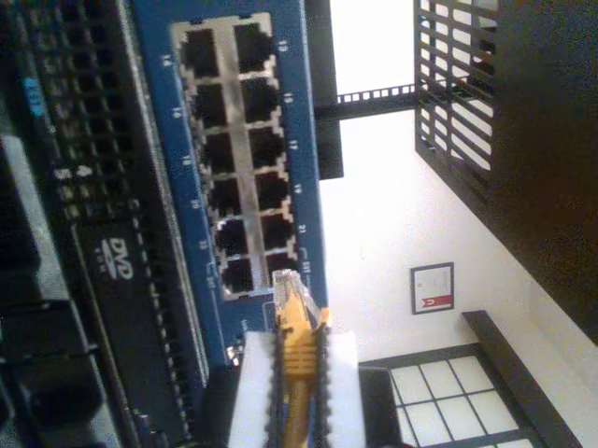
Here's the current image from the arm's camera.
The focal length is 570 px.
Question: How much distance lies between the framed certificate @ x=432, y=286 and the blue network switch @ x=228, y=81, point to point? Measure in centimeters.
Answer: About 468.0 cm

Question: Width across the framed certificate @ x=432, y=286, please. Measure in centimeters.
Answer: About 36.3 cm

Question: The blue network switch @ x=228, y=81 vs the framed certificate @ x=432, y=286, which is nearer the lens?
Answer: The blue network switch

